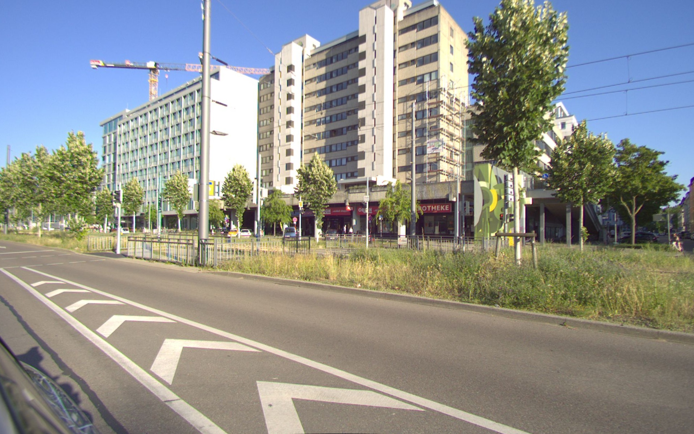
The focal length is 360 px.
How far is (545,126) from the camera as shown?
24.0 ft

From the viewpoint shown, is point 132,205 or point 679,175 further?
point 132,205

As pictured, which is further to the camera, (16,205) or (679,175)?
(16,205)

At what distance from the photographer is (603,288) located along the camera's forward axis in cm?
612

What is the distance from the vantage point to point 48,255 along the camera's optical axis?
1900 cm

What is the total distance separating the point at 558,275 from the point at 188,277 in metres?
9.30

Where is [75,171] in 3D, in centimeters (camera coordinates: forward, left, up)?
(2361, 1741, 283)

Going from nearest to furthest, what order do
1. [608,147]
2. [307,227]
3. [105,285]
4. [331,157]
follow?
[105,285]
[608,147]
[307,227]
[331,157]

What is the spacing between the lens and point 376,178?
54.3 meters

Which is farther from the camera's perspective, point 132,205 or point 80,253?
point 132,205

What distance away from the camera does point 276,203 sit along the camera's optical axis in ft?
163

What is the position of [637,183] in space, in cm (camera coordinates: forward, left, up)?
(3003, -2463, 262)

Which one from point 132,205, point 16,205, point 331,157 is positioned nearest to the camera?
point 16,205

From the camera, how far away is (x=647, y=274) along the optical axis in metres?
6.41

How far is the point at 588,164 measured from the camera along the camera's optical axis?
15811mm

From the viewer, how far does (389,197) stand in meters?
44.4

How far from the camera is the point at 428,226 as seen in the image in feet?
163

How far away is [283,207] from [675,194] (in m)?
41.6

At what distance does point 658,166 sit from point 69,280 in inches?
1739

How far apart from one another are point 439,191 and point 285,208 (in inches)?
825

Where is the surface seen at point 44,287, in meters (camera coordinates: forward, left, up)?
(8.76, 7.22, -1.69)

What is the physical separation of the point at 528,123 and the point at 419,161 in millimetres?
50326

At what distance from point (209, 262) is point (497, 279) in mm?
9347
